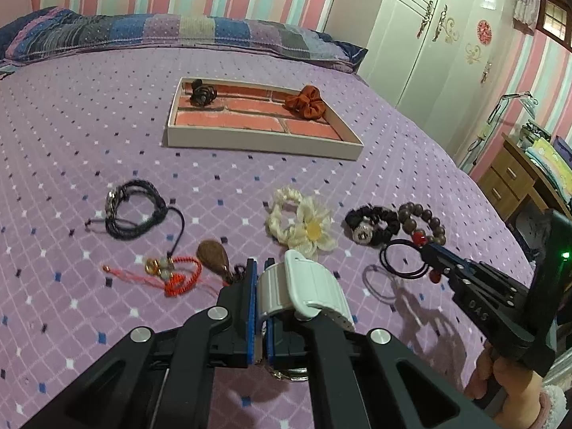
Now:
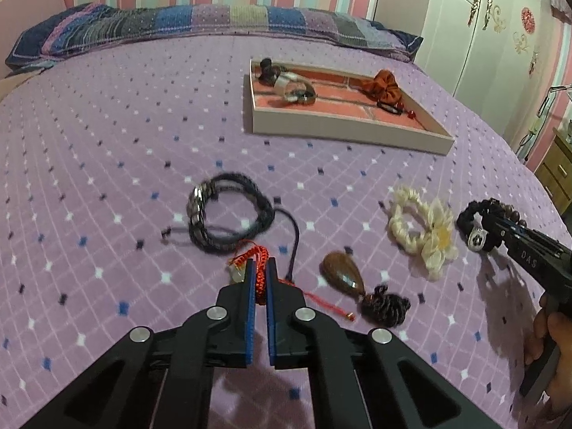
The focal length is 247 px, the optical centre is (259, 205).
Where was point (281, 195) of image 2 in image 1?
[176, 197]
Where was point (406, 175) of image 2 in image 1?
[301, 179]
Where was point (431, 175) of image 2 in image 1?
[331, 178]
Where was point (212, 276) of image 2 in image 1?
[116, 254]
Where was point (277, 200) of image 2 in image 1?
[173, 200]
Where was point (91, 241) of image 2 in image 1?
[39, 231]
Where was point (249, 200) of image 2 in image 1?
[151, 201]
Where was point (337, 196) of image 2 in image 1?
[225, 197]
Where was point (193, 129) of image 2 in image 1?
[121, 143]
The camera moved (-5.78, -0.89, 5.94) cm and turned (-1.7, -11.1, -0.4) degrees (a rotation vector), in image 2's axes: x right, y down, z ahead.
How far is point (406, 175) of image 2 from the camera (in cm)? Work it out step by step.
Same point in image 1: (301, 179)
Lens distortion: too large to triangulate
Depth ≈ 26.6 cm
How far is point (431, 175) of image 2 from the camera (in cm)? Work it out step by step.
Same point in image 1: (331, 178)
Lens distortion: too large to triangulate
Depth ≈ 27.4 cm
